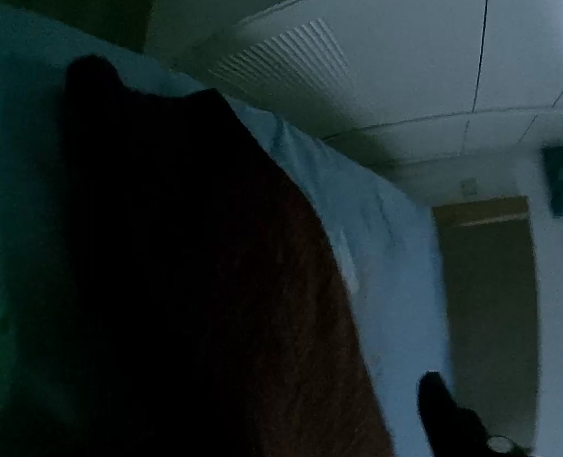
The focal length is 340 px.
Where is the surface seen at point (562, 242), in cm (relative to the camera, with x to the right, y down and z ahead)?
(139.5, 0.7, 126.0)

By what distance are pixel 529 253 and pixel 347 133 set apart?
42.36 inches

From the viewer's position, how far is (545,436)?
1.209 m

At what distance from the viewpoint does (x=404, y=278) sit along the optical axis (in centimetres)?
52.2

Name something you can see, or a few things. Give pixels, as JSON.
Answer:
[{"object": "dark red garment", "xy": [279, 359]}, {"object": "ceiling", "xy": [442, 60]}]

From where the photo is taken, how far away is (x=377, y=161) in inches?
58.16

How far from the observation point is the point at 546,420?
1.221 m

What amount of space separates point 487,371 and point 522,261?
1.977ft

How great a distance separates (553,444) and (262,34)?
7.735 feet

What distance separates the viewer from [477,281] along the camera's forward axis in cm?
141.0

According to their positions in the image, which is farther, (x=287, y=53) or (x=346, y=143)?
(x=346, y=143)

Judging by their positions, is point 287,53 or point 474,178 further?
point 474,178

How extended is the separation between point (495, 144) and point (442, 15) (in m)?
1.016

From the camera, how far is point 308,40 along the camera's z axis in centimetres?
57.1

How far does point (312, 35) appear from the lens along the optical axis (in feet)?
1.821

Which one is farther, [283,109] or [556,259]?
[556,259]

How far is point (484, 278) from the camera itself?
1396mm

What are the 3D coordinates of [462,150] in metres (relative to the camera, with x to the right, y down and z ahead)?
(0.814, -0.392, 1.375)
